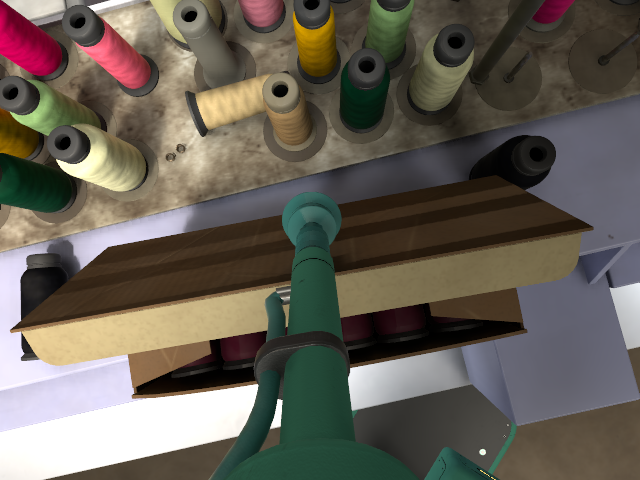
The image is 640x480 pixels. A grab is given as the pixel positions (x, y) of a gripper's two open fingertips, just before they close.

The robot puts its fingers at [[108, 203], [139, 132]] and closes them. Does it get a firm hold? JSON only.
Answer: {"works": false, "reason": "misses"}

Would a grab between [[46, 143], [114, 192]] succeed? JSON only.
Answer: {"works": true}

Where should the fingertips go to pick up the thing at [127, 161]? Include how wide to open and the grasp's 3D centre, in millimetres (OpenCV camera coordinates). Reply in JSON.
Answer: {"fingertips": [[74, 188], [106, 118]], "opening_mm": 72, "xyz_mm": [-216, -81, 392]}

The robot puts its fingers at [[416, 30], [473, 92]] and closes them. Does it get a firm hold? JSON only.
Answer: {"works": true}

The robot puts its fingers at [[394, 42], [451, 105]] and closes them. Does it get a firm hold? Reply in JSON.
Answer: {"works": false, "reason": "slips"}

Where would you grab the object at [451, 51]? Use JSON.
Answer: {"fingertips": [[411, 47], [478, 78]]}

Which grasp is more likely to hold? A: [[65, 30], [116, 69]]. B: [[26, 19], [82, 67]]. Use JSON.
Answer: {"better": "A", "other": "slips"}

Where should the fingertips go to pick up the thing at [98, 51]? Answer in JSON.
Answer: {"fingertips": [[83, 59], [115, 20]]}

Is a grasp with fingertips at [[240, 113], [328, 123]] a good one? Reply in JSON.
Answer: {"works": true}

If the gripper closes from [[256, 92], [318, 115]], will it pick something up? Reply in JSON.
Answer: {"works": true}

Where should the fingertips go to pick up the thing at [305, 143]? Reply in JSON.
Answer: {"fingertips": [[256, 118], [316, 95]]}

